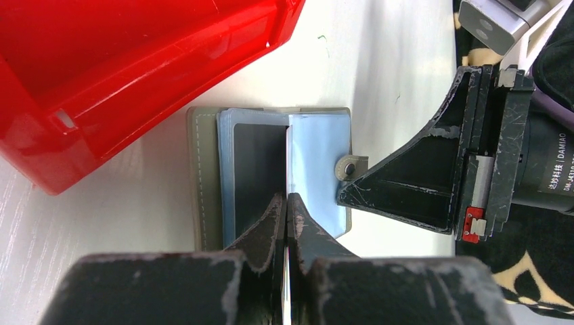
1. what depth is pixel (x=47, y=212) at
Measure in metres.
about 0.10 metres
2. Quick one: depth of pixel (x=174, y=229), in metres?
about 0.14 metres
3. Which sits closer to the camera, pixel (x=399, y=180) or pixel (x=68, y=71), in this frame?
pixel (x=68, y=71)
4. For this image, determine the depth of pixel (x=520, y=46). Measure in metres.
about 0.16 metres
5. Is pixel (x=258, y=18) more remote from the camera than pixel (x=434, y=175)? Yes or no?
no
